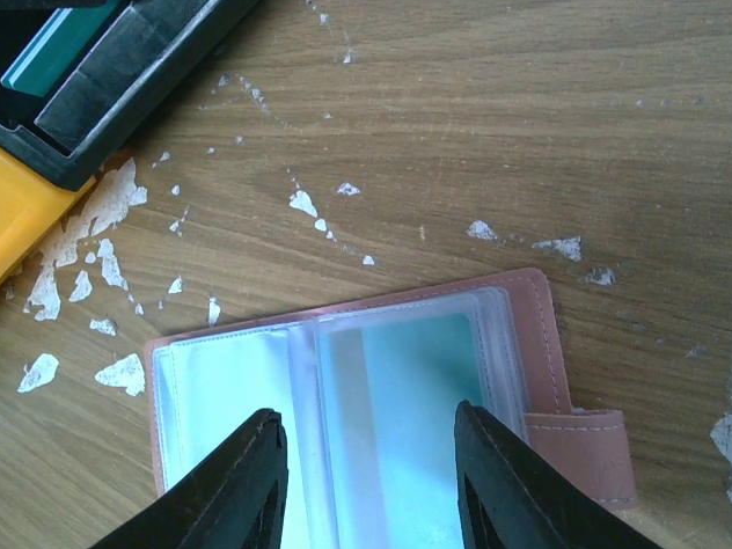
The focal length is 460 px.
The distance from the camera to point (163, 152) is twenty centimetres.
The distance from the camera to point (492, 64) is fourteen centimetres.
The distance from the camera to point (168, 45) is sixteen centimetres.
The distance from the camera to point (15, 385) is twenty-four centimetres.
